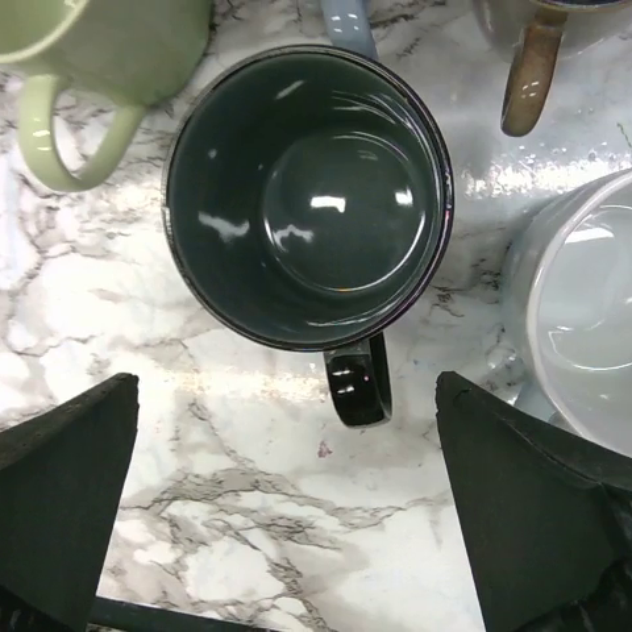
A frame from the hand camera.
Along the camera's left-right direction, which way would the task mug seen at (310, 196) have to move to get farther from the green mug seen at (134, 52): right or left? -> Right.
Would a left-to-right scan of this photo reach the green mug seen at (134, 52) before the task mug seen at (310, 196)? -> Yes.
